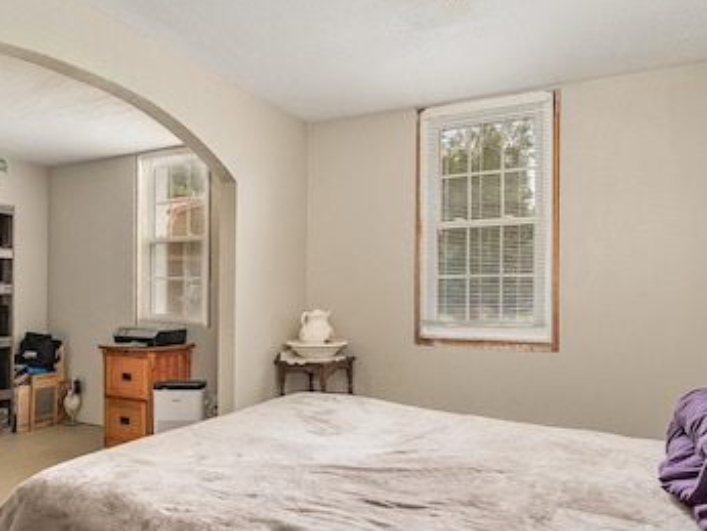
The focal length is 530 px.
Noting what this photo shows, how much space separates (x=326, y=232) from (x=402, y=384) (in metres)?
1.30

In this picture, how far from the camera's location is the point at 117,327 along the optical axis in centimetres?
517

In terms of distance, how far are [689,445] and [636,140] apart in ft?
7.48

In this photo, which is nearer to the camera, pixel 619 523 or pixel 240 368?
pixel 619 523

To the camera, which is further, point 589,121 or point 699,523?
point 589,121

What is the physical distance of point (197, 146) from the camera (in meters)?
3.28

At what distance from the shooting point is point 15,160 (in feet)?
17.8

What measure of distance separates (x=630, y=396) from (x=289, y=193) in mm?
2683

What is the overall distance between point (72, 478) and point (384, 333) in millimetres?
2642

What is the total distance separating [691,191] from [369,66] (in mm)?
2007

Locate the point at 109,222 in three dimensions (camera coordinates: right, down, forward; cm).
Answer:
(-240, -41, 528)

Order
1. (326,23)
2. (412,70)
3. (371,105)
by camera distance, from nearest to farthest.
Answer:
1. (326,23)
2. (412,70)
3. (371,105)

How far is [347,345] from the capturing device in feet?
13.2

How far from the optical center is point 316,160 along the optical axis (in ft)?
14.0

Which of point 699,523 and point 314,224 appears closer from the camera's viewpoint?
point 699,523

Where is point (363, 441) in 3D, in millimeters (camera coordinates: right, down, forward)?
(38, 680, 2012)

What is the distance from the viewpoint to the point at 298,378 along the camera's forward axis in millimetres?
4063

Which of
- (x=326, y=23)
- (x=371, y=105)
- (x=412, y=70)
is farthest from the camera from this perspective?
(x=371, y=105)

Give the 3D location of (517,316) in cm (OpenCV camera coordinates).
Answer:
(110, 35, 358)

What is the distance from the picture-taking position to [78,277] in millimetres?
5451

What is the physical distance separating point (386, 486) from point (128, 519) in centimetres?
70

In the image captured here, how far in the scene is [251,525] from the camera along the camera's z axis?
124 centimetres

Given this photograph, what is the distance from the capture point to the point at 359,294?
4041mm
